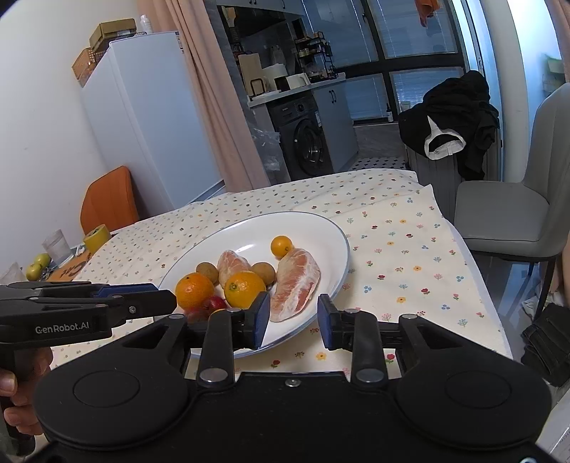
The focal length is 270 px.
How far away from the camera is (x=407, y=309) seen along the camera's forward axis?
19.7 cm

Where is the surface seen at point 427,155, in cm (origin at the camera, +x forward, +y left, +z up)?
(93.7, -54.0, 32.3)

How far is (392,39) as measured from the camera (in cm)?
188.2

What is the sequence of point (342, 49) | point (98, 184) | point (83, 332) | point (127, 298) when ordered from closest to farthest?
1. point (83, 332)
2. point (127, 298)
3. point (98, 184)
4. point (342, 49)

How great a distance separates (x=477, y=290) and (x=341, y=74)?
2735 mm

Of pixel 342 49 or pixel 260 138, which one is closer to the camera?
pixel 260 138

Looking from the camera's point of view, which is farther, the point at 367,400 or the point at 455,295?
the point at 455,295

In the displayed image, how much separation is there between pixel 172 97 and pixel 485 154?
1.384 meters

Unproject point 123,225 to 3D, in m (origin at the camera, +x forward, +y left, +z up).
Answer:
(1.079, 0.808, 0.049)

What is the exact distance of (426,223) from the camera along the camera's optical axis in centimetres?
28.5

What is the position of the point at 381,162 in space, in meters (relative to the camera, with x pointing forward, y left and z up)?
(2.460, -0.869, 0.717)

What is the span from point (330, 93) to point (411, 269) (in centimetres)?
233.0

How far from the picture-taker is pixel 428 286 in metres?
0.210

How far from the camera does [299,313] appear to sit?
8.81 inches

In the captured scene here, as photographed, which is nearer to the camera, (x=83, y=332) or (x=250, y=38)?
(x=83, y=332)

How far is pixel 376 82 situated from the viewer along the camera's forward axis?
2.261 m

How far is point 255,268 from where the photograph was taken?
0.860 feet

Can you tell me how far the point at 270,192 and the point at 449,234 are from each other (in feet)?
1.143

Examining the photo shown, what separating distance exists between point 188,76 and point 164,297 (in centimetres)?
125.7

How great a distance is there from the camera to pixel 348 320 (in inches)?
3.86

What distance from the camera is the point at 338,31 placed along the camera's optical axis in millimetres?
2125

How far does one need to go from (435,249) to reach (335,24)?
2895mm

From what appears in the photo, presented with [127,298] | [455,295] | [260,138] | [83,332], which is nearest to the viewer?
[83,332]
